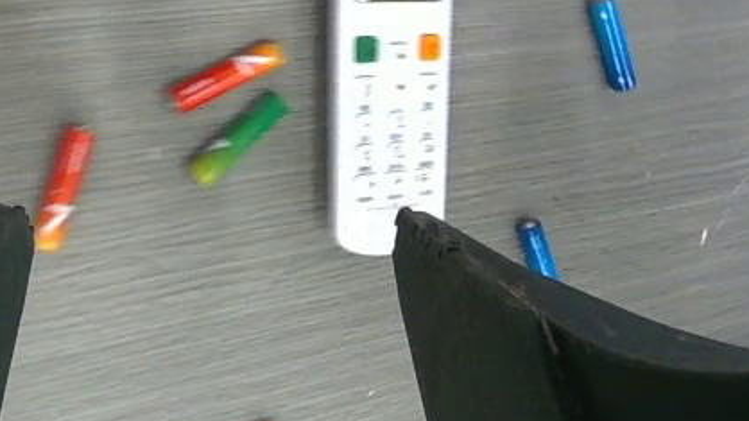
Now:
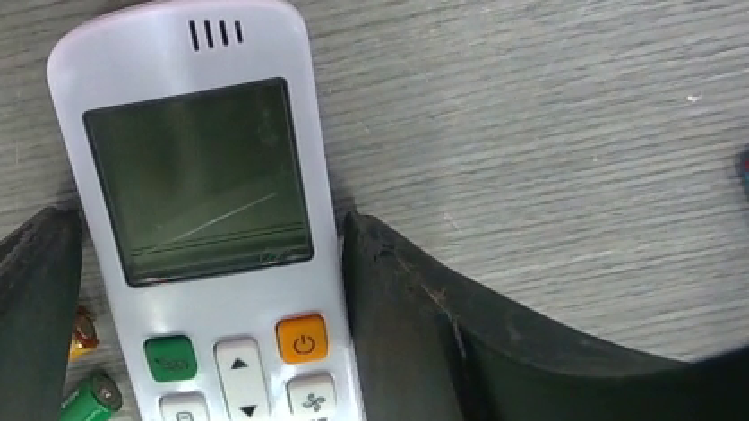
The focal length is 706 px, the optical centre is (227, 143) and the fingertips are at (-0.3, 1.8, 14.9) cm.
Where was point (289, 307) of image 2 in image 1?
[426, 29]
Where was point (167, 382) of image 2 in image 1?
[362, 64]
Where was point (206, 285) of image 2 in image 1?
[391, 7]
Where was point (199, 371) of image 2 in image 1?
[379, 59]
